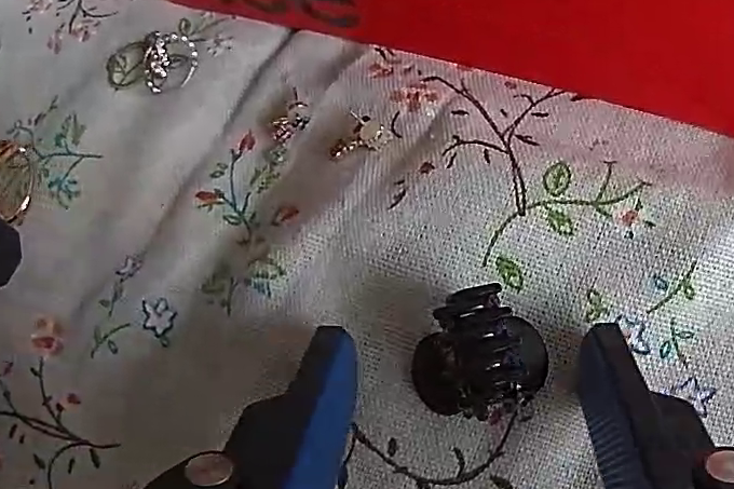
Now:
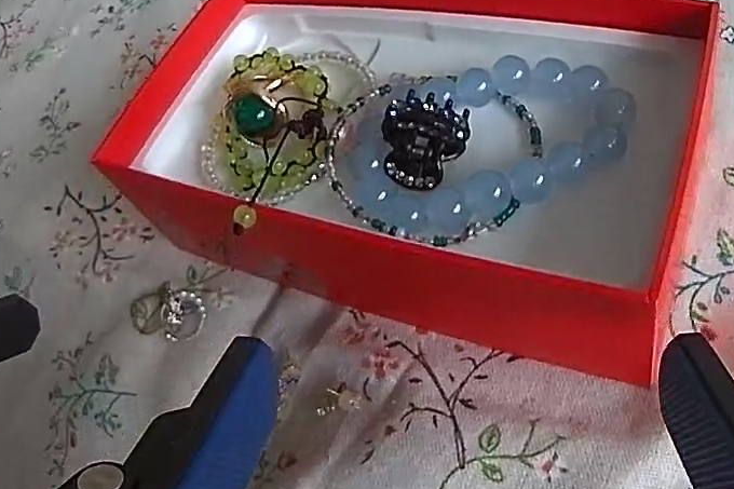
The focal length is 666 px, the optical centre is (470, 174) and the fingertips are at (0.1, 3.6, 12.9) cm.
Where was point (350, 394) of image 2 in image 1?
[376, 127]
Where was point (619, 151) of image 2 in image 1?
out of view
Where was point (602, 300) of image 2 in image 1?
out of view
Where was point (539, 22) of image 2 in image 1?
out of view
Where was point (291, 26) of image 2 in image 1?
out of view
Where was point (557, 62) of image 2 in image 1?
out of view
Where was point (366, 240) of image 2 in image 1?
out of view
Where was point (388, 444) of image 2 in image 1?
[425, 183]
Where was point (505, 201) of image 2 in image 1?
out of view
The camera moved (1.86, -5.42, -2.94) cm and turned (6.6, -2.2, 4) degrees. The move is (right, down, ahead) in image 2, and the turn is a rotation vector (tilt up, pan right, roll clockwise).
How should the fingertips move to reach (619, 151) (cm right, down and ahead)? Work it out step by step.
Same point in image 1: out of view, so can't triangulate
Estimated depth ≈ 16.6 cm
Right of the camera = (x - centre x) × depth / focal length = (619 - 470) × 16.6 / 666 = 3.7 cm
Down from the camera = (y - centre y) × depth / focal length = (151 - 174) × 16.6 / 666 = -0.6 cm
From the fingertips = (right, down, depth) - fingertips = (3.7, -0.6, 16.6) - (0.1, 3.6, 12.9) = (3.6, -4.2, 3.7) cm
Would the fingertips close on that exact spot? no
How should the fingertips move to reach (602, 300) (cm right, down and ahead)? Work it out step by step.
Same point in image 1: out of view, so can't triangulate
Estimated depth ≈ 13.1 cm
Right of the camera = (x - centre x) × depth / focal length = (602 - 470) × 13.1 / 666 = 2.6 cm
Down from the camera = (y - centre y) × depth / focal length = (300 - 174) × 13.1 / 666 = 2.5 cm
From the fingertips = (right, down, depth) - fingertips = (2.6, 2.5, 13.1) - (0.1, 3.6, 12.9) = (2.5, -1.1, 0.2) cm
Would the fingertips close on that exact spot? maybe
